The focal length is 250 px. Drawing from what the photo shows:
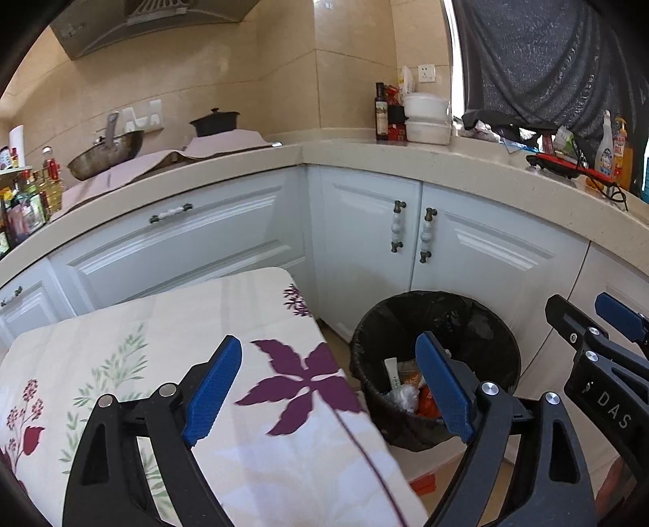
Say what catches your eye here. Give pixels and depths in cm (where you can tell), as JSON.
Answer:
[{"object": "flower-patterned tablecloth", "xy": [162, 324], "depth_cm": 28.8}, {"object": "wok", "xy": [105, 154]}]

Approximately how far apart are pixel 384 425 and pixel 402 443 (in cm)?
6.4

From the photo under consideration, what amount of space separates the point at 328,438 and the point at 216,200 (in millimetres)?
606

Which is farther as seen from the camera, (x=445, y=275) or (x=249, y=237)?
(x=249, y=237)

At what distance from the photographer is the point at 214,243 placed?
0.64m

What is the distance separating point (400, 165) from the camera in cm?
43.7

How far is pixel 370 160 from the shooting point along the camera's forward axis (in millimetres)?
491

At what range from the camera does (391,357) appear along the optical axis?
40.9 centimetres

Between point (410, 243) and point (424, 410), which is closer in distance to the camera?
point (424, 410)

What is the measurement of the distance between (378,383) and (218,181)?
58.7 cm

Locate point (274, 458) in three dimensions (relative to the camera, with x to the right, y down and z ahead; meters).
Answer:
(-0.042, 0.146, 0.151)

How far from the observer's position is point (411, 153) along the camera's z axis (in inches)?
15.77

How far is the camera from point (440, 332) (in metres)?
0.45

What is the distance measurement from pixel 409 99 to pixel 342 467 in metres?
0.98

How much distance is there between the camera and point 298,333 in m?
0.28

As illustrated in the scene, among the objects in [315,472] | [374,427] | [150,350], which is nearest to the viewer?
[315,472]

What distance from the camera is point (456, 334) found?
0.43 metres

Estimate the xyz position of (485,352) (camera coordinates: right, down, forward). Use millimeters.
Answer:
(284, 145, 367)
